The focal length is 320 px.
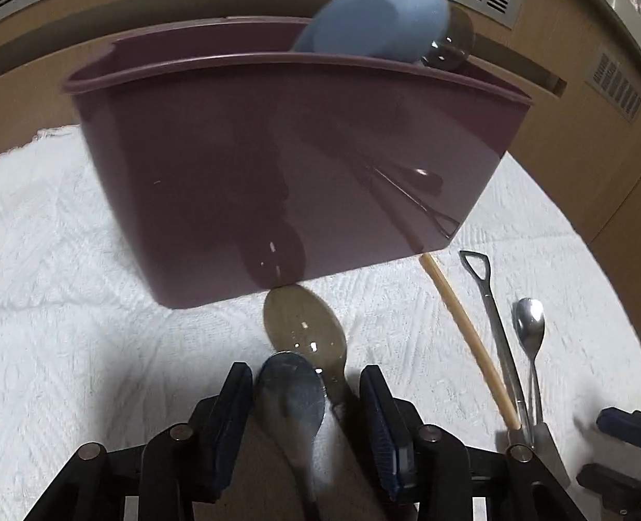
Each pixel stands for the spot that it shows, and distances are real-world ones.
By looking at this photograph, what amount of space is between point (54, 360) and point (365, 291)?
155 mm

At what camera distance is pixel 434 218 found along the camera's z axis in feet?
0.506

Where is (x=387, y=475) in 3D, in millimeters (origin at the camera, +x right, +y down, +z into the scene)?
(19, 57, 70)

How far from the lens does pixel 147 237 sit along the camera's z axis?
0.313 feet

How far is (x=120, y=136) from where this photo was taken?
66 mm

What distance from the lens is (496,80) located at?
129 mm

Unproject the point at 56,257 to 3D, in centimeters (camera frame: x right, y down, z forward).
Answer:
(-14.7, -0.5, 13.4)

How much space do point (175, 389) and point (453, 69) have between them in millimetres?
208

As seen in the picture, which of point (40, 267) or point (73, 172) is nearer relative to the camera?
point (40, 267)

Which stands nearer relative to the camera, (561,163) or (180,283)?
(180,283)

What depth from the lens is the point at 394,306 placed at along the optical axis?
6.03 inches

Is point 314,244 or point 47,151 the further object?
point 47,151

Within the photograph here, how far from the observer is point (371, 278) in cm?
16.2

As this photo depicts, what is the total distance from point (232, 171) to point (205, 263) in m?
0.042

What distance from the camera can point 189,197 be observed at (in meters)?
0.090

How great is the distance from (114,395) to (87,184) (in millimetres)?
150

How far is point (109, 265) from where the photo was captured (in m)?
0.138

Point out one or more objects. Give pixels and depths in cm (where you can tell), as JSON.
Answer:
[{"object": "clear brownish spoon", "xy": [303, 331]}, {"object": "metal spoon", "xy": [293, 398], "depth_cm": 10.6}]
